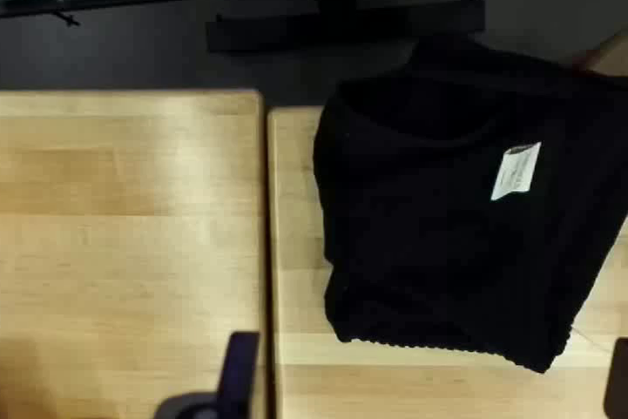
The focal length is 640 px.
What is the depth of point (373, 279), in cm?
45.3
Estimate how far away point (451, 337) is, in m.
0.473
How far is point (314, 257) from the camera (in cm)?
50.9
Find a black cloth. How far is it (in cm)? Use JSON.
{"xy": [466, 268], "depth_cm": 45.0}
